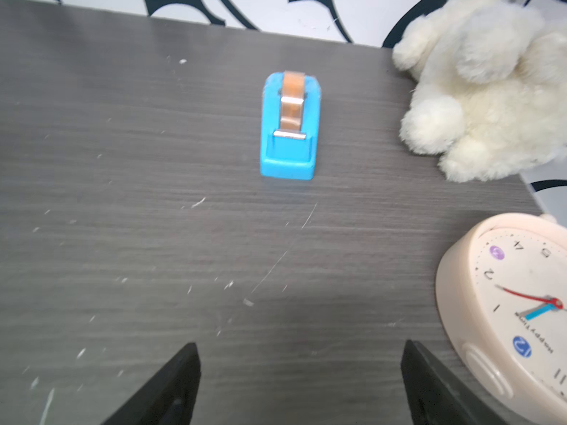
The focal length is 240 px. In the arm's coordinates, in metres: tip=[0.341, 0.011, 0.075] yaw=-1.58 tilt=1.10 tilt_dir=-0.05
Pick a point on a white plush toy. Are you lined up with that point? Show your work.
White plush toy: at (499, 90)
Going straight down, the gripper lands at: (300, 371)
Gap right in the image: about 0.158 m
Gap up in the image: about 0.183 m
Image right, in the arm's axes = (cos(yaw), sin(yaw)) = (cos(-1.58), sin(-1.58)) = (-0.009, -1.000)
Image up, in the arm's axes = (-sin(yaw), cos(yaw)) = (1.000, -0.009)
Move = gap right * image right + gap up * image up = 0.158 * (-0.009, -1.000) + 0.183 * (1.000, -0.009) = (0.182, -0.160) m
Target = tip + move = (0.341, 0.011) + (0.182, -0.160) = (0.523, -0.149) m
Distance to move = sqrt(0.182^2 + (-0.160)^2) = 0.242 m
Lined up (within 0.02 m)? 0.242 >= 0.02, so no
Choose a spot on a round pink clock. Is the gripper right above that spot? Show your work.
Round pink clock: at (551, 314)
Going straight down, the gripper lands at: (300, 371)
Gap right in the image: about 0.152 m
Gap up in the image: about 0.027 m
Image right, in the arm's axes = (cos(yaw), sin(yaw)) = (cos(-1.58), sin(-1.58)) = (-0.009, -1.000)
Image up, in the arm's axes = (-sin(yaw), cos(yaw)) = (1.000, -0.009)
Move = gap right * image right + gap up * image up = 0.152 * (-0.009, -1.000) + 0.027 * (1.000, -0.009) = (0.026, -0.152) m
Target = tip + move = (0.341, 0.011) + (0.026, -0.152) = (0.367, -0.141) m
Distance to move = sqrt(0.026^2 + (-0.152)^2) = 0.154 m
Lined up (within 0.02 m)? 0.154 >= 0.02, so no
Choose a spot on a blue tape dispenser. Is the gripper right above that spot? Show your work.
Blue tape dispenser: at (290, 127)
Going straight down, the gripper lands at: (300, 371)
Gap right in the image: about -0.016 m
Gap up in the image: about 0.172 m
Image right, in the arm's axes = (cos(yaw), sin(yaw)) = (cos(-1.58), sin(-1.58)) = (-0.009, -1.000)
Image up, in the arm's axes = (-sin(yaw), cos(yaw)) = (1.000, -0.009)
Move = gap right * image right + gap up * image up = -0.016 * (-0.009, -1.000) + 0.172 * (1.000, -0.009) = (0.172, 0.014) m
Target = tip + move = (0.341, 0.011) + (0.172, 0.014) = (0.513, 0.025) m
Distance to move = sqrt(0.172^2 + 0.014^2) = 0.173 m
Lined up (within 0.02 m)? 0.173 >= 0.02, so no
